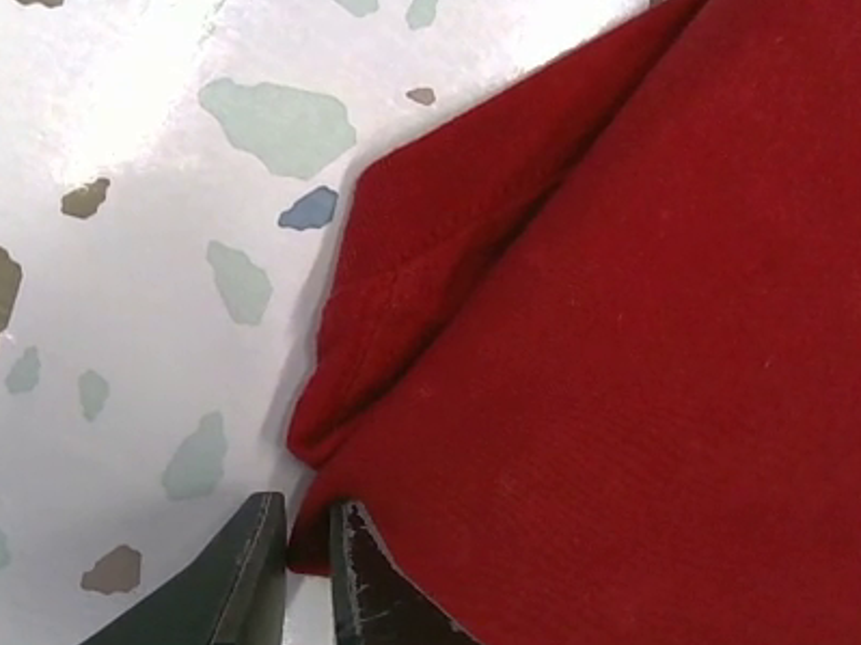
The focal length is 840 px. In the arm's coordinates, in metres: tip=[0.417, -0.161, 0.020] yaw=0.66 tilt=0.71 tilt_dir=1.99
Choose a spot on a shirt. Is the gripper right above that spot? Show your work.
Shirt: at (685, 281)
Spot straight below the gripper: (303, 507)
Gap right in the image ≈ 0.073 m
Gap up in the image ≈ 0.040 m
Image right, in the arm's axes = (cos(yaw), sin(yaw)) = (cos(0.66), sin(0.66)) = (0.790, 0.613)
Image up, in the arm's axes = (-sin(yaw), cos(yaw)) = (-0.613, 0.790)
Move = gap right × image right + gap up × image up = 0.073 × (0.790, 0.613) + 0.040 × (-0.613, 0.790) = (0.033, 0.076) m
Goal = tip + move = (0.417, -0.161) + (0.033, 0.076) = (0.450, -0.085) m
Distance to move = √(0.033² + 0.076²) = 0.083 m
Lined up (within 0.02 m)? 0.083 ≥ 0.02, so no
